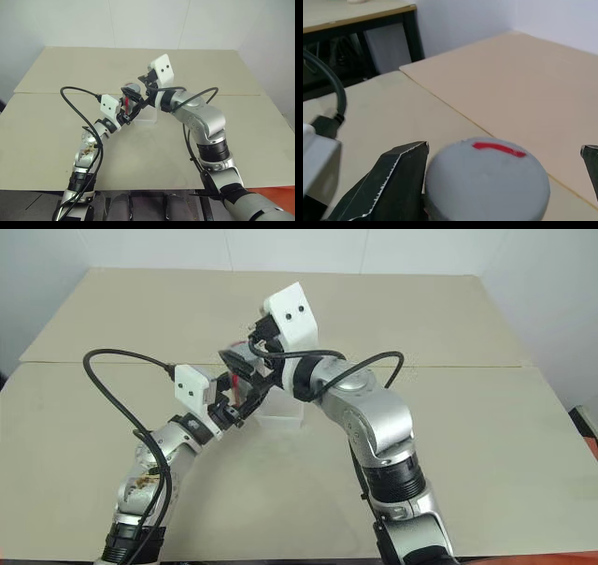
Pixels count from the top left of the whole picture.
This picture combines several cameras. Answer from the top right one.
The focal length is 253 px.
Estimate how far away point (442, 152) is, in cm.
10.1
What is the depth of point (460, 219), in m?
0.077
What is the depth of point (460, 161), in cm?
9.6
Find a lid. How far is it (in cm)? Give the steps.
Pixel: (486, 181)
Edge pixels: (426, 191), (549, 191)
Span in pixels = 549 - 426 = 123 px
True span ~ 4.3 cm
Distance from the camera = focal length * true span / span in pixels = 253 * 4.3 / 123 = 8.8 cm
